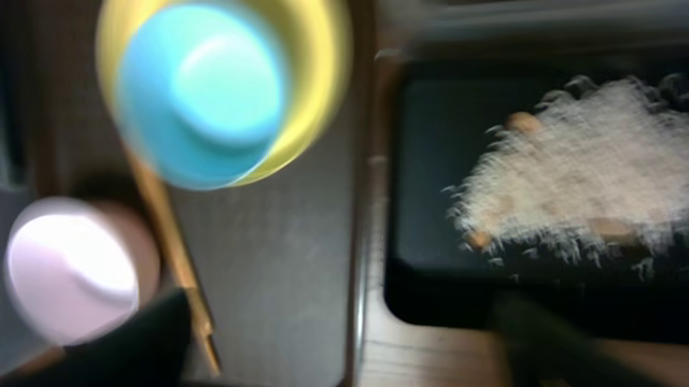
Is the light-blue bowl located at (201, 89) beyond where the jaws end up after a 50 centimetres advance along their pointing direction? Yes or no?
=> no
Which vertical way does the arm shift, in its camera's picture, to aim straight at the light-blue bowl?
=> up
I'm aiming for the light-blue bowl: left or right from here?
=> left
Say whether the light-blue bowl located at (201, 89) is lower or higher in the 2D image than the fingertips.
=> higher
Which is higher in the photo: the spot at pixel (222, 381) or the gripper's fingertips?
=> the gripper's fingertips
